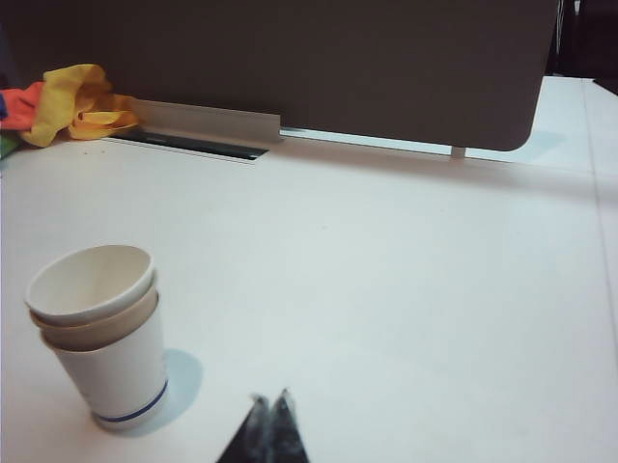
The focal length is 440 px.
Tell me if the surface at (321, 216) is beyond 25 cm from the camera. yes
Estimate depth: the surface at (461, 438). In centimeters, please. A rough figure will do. Maybe 30 cm.
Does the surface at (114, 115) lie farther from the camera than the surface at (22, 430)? yes
